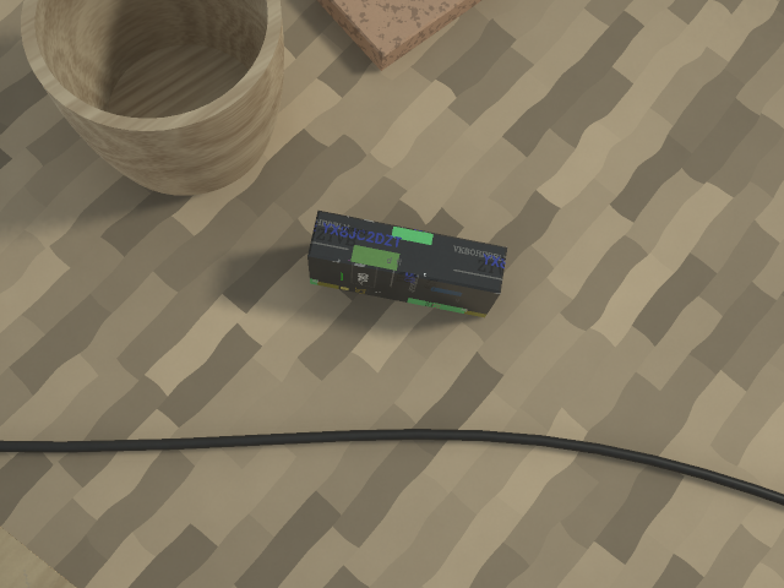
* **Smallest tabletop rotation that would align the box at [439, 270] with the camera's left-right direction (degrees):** 10
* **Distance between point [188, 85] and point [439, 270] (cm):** 12.9
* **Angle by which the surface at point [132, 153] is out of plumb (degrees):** 2
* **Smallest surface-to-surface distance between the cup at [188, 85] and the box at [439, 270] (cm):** 3.4
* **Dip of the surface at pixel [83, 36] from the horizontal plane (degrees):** 85
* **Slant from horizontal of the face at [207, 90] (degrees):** 0
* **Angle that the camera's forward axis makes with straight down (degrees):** 17
